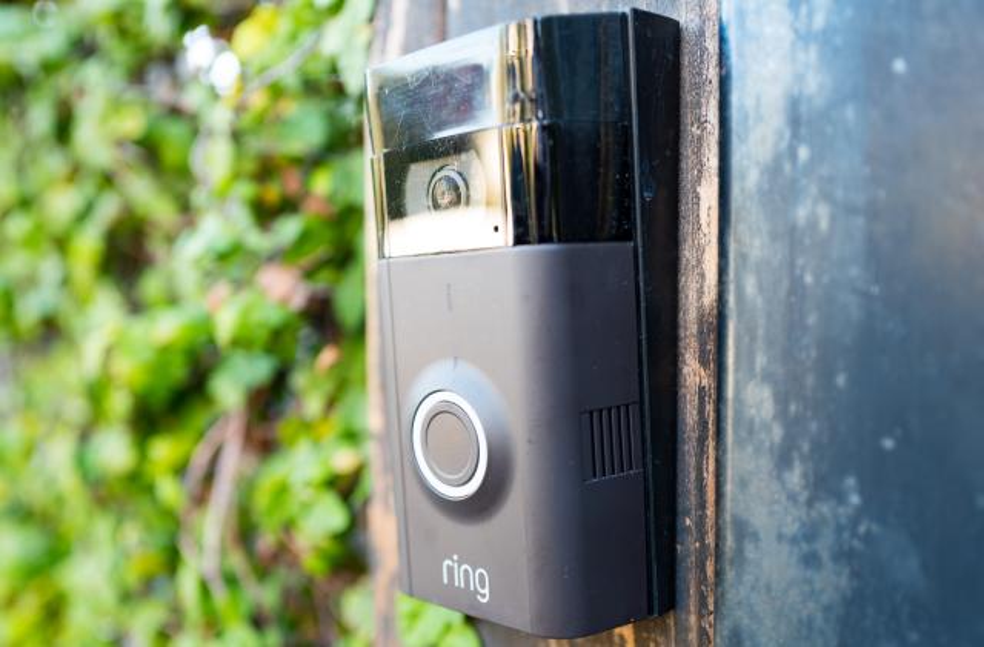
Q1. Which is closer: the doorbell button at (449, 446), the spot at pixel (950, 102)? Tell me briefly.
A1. The spot at pixel (950, 102).

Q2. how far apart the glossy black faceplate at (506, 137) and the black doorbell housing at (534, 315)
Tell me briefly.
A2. About 3.7 centimetres, straight-line.

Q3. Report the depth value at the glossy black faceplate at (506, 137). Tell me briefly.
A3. The glossy black faceplate at (506, 137) sits about 28.9 centimetres away.

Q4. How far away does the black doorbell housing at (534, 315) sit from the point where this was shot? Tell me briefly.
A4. 28.8 centimetres from the camera.

